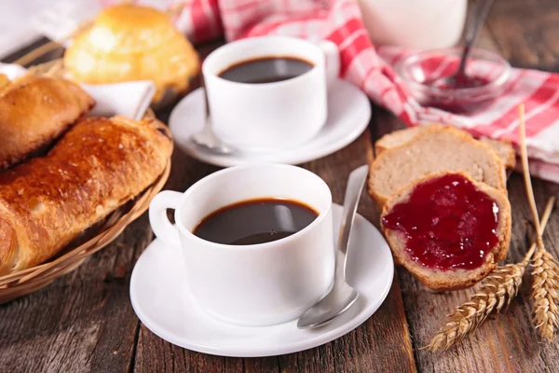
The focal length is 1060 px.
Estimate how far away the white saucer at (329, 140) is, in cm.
79.5
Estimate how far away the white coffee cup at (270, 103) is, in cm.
77.0
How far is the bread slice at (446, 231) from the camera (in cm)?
65.4
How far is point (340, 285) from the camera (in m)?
0.629
